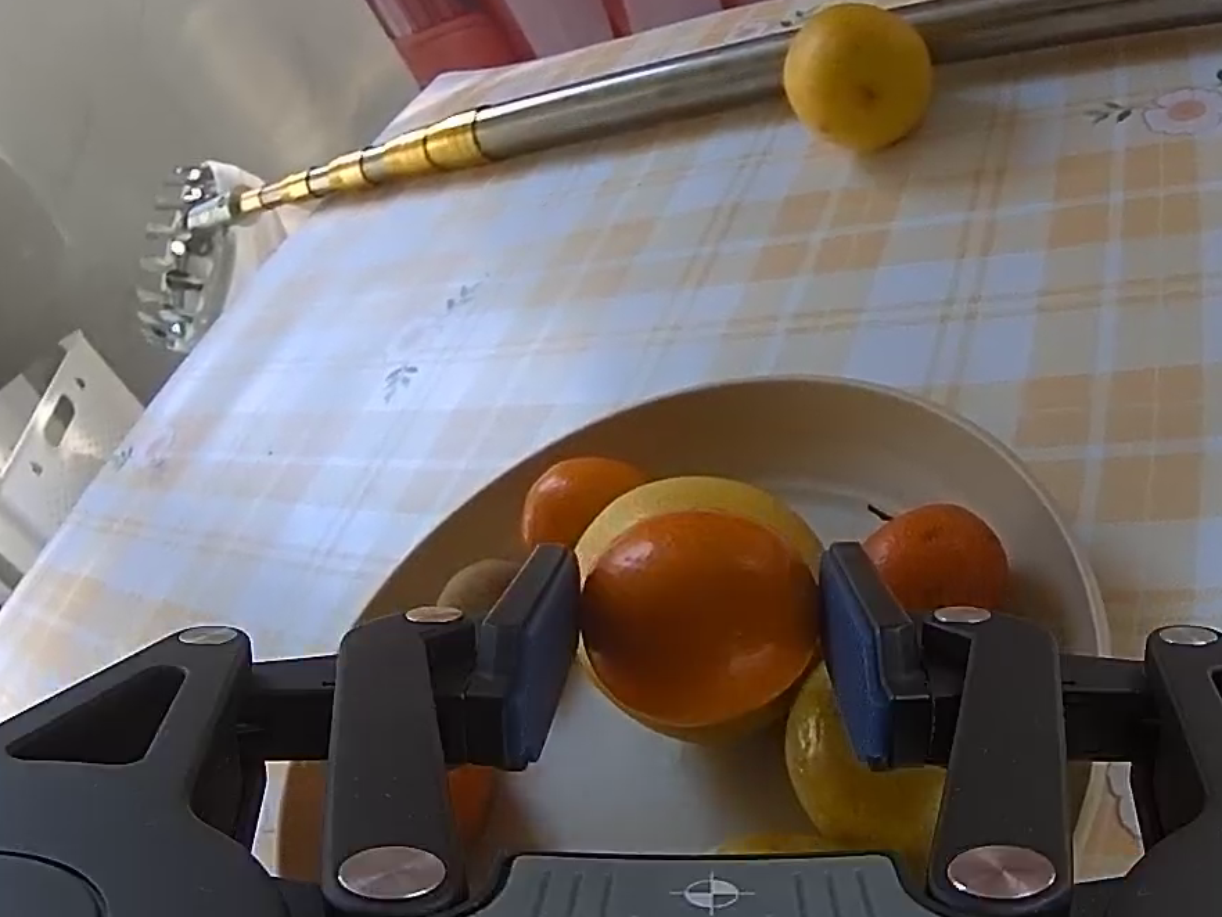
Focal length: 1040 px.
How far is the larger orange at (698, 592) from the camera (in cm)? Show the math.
Real size: about 2.9 cm
Edges: (698, 511), (698, 729)
Size in pixels = 729 - 511 = 218 px
Depth = focal length * real size / size in pixels = 1040 * 2.9 / 218 = 13.8 cm
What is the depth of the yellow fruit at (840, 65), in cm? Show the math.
Real size: about 5.5 cm
Edges: (792, 42), (925, 108)
Size in pixels = sqrt((925 - 792)^2 + (108 - 42)^2) = 148 px
Depth = focal length * real size / size in pixels = 1040 * 5.5 / 148 = 38.6 cm
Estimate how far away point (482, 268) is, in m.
0.456
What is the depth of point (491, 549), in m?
0.278
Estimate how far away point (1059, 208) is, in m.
0.316
